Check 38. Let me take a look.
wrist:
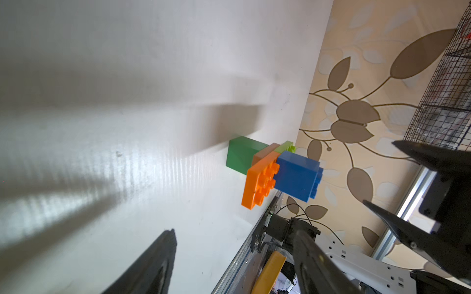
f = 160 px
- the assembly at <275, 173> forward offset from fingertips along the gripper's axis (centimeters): 7
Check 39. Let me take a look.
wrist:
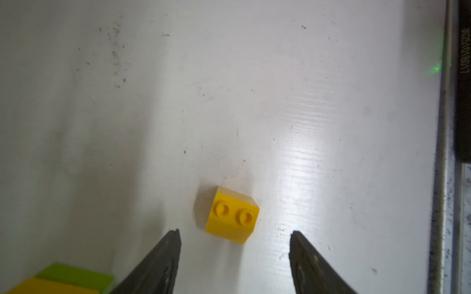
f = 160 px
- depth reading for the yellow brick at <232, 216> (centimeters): 11
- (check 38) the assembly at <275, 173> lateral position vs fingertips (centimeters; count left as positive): -4
